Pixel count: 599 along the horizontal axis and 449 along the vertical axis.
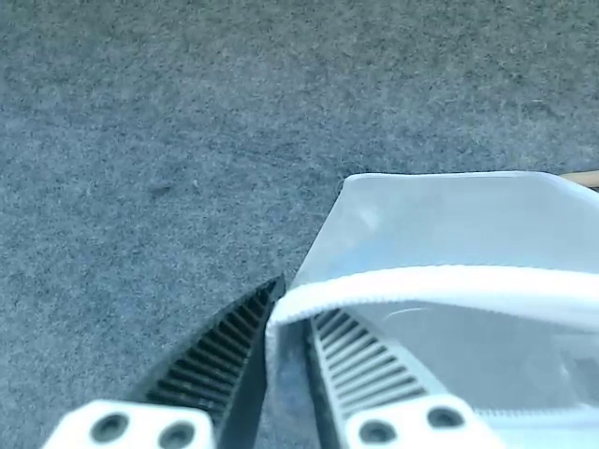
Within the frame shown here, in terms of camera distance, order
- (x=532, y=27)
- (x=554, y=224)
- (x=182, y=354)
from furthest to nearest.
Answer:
(x=532, y=27)
(x=554, y=224)
(x=182, y=354)

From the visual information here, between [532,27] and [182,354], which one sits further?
[532,27]

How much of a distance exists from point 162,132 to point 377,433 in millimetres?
264

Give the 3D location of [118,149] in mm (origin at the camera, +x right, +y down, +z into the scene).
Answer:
(-124, -50, 295)

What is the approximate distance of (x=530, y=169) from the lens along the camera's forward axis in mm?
271

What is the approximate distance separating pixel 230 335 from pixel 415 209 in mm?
176

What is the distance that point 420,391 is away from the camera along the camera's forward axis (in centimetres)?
8.4

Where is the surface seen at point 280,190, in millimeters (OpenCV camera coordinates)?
(-11, -20, 280)

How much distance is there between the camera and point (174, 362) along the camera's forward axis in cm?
9.3

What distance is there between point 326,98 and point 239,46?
7.5cm

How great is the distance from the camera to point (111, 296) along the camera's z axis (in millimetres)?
276

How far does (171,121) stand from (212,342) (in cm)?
22.9

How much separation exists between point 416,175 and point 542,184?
74mm

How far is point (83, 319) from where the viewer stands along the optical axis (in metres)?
0.275

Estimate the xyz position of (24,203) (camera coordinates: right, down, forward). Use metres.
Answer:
(-0.189, -0.012, 0.295)

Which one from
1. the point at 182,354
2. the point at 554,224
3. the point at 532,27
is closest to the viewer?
the point at 182,354

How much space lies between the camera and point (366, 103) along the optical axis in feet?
0.948

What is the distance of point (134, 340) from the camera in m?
0.270

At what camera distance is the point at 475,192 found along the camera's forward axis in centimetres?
25.4

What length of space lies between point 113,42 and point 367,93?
19.1 centimetres

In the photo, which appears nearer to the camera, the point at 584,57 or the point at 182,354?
the point at 182,354

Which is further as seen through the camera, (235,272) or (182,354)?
(235,272)

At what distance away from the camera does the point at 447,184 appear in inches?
10.16
